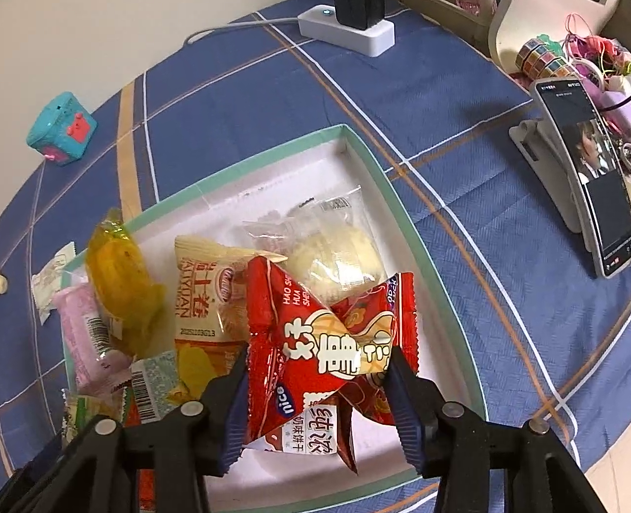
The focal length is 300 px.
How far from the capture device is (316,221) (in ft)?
0.563

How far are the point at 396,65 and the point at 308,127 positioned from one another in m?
0.127

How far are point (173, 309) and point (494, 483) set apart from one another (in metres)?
0.260

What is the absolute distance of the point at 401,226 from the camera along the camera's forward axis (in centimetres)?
18.2

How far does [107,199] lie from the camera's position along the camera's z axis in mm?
267

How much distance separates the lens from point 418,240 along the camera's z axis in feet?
0.551

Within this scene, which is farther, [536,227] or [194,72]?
[194,72]

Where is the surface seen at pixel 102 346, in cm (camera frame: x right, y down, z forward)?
(-15.5, 6.3, 17.3)

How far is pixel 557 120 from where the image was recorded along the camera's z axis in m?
0.154

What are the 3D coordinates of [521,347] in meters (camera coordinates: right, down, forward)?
(0.138, 0.059, 0.161)

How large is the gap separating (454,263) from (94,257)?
0.853 ft

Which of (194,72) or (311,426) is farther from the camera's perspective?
(194,72)

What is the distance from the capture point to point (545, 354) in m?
0.155

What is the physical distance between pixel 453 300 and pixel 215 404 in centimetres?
15.9

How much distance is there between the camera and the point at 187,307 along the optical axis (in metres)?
0.135

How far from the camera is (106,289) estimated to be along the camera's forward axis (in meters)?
0.172

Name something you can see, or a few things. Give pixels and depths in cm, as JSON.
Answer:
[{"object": "stand", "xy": [548, 177], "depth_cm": 19.5}, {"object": "pale round bun", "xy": [336, 249], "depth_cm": 15.4}, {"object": "white power strip", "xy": [365, 42], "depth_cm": 26.3}, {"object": "red snack packet", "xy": [326, 343], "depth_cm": 9.5}]

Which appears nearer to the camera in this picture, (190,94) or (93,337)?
(93,337)
